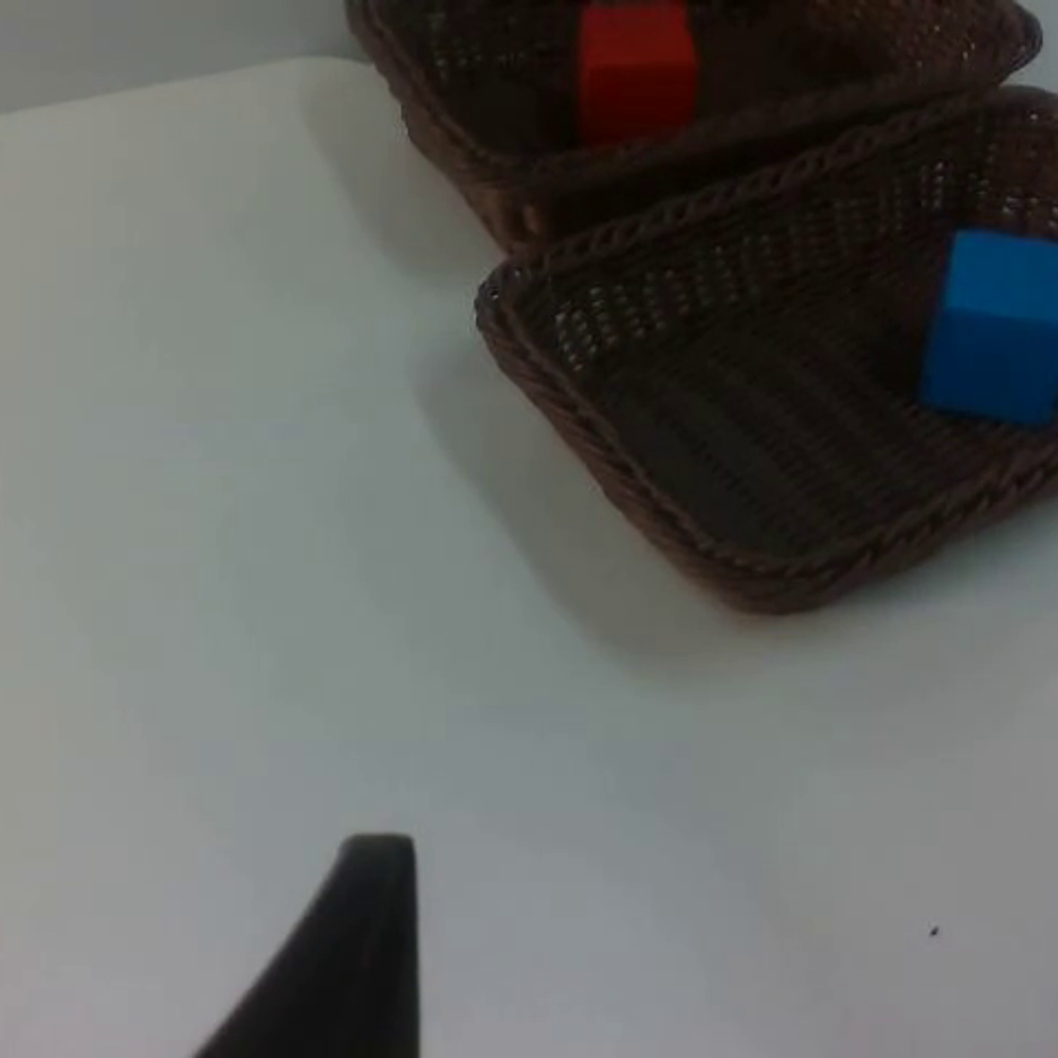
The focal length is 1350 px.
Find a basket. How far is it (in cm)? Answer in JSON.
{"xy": [721, 342], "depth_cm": 57.1}
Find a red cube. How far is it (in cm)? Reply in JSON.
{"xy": [638, 67], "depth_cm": 61.2}
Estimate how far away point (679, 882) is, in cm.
42.8
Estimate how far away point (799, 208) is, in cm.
57.0
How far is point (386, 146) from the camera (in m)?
0.696
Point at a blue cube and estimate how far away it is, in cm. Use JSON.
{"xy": [1006, 336], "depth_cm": 50.5}
